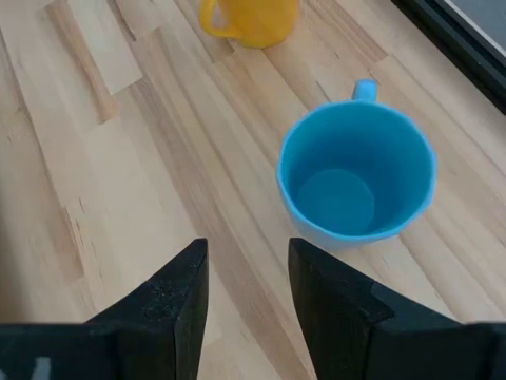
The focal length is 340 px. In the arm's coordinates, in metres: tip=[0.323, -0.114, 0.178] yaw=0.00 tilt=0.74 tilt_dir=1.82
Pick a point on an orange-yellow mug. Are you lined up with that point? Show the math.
Orange-yellow mug: at (260, 19)
Spot straight below the gripper: (281, 293)
Gap right in the picture ≈ -0.004 m
Gap up in the picture ≈ 0.238 m
Picture right, in the arm's axes = (cos(yaw), sin(yaw)) = (cos(0.00), sin(0.00)) = (1.000, 0.000)
Picture up, in the arm's axes = (-sin(yaw), cos(yaw)) = (0.000, 1.000)
Move = gap right × picture right + gap up × picture up = -0.004 × (1.000, 0.000) + 0.238 × (0.000, 1.000) = (-0.004, 0.238) m
New position = tip + move = (0.323, -0.114) + (-0.004, 0.238) = (0.319, 0.124) m
Distance to move = √((-0.004)² + 0.238²) = 0.238 m
Lined up (within 0.02 m)? 0.238 ≥ 0.02, so no
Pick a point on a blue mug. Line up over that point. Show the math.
Blue mug: at (356, 157)
Spot straight below the gripper: (281, 293)
Gap right in the picture ≈ 0.064 m
Gap up in the picture ≈ 0.097 m
Picture right, in the arm's axes = (cos(yaw), sin(yaw)) = (cos(0.00), sin(0.00)) = (1.000, 0.000)
Picture up, in the arm's axes = (-sin(yaw), cos(yaw)) = (0.000, 1.000)
Move = gap right × picture right + gap up × picture up = 0.064 × (1.000, 0.000) + 0.097 × (0.000, 1.000) = (0.064, 0.097) m
New position = tip + move = (0.323, -0.114) + (0.064, 0.097) = (0.387, -0.017) m
Distance to move = √(0.064² + 0.097²) = 0.116 m
Already lined up (within 0.02 m)? 0.116 ≥ 0.02, so no
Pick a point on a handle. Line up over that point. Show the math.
Handle: at (228, 32)
Spot straight below the gripper: (281, 293)
Gap right in the picture ≈ -0.035 m
Gap up in the picture ≈ 0.233 m
Picture right, in the arm's axes = (cos(yaw), sin(yaw)) = (cos(0.00), sin(0.00)) = (1.000, 0.000)
Picture up, in the arm's axes = (-sin(yaw), cos(yaw)) = (0.000, 1.000)
Move = gap right × picture right + gap up × picture up = -0.035 × (1.000, 0.000) + 0.233 × (0.000, 1.000) = (-0.035, 0.233) m
New position = tip + move = (0.323, -0.114) + (-0.035, 0.233) = (0.288, 0.119) m
Distance to move = √((-0.035)² + 0.233²) = 0.236 m
Already lined up (within 0.02 m)? 0.236 ≥ 0.02, so no
